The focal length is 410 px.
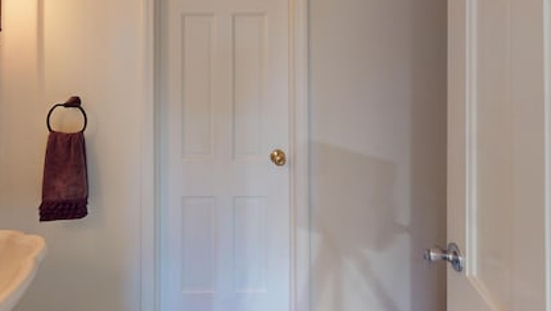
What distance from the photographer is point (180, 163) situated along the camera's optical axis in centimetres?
214

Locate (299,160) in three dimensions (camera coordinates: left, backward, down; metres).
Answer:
(-0.11, -2.09, 0.02)

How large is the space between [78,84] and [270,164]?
1081mm

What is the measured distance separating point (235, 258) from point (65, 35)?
1.47 metres

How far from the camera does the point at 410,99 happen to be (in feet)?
7.10

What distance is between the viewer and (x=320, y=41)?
2.07m

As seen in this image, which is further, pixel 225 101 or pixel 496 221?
pixel 225 101

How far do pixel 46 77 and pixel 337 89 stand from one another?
4.88ft

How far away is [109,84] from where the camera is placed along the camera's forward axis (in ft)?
6.45

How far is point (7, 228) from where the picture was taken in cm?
194

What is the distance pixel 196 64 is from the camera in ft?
6.88

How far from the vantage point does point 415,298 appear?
7.37 ft

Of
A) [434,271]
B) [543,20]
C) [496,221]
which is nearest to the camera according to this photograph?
[543,20]

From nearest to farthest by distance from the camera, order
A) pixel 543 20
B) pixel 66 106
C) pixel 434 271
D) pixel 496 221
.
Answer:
1. pixel 543 20
2. pixel 496 221
3. pixel 66 106
4. pixel 434 271

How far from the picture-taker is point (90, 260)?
2020 mm

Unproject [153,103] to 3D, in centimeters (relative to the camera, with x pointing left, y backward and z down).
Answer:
(62, -200, -26)

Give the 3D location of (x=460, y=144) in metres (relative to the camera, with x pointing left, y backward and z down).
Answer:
(-0.41, -0.97, -0.03)

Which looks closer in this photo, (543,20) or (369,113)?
(543,20)

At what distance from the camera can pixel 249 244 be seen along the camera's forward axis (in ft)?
7.28

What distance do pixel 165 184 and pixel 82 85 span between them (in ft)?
2.20

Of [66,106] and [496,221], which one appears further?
[66,106]

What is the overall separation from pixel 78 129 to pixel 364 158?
1465mm

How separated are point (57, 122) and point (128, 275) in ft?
2.84
